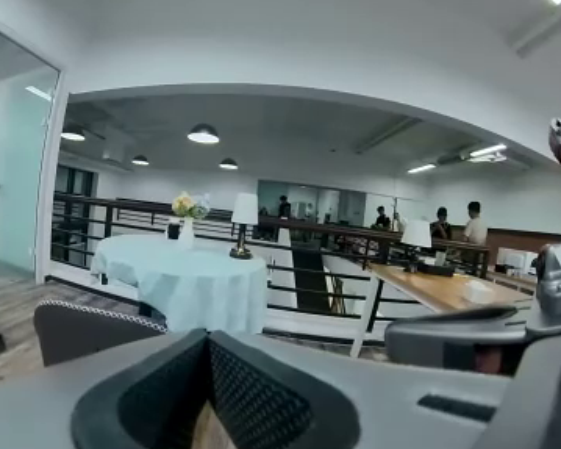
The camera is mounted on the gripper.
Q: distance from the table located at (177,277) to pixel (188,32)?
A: 8 ft
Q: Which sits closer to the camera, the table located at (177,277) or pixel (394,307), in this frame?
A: the table located at (177,277)
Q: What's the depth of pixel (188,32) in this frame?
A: 6 ft
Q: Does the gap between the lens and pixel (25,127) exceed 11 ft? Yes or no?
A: no
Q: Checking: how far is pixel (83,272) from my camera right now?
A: 7 ft
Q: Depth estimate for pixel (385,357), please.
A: 6 ft
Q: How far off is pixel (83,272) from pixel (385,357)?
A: 10 ft
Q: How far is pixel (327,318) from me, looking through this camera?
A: 8 ft
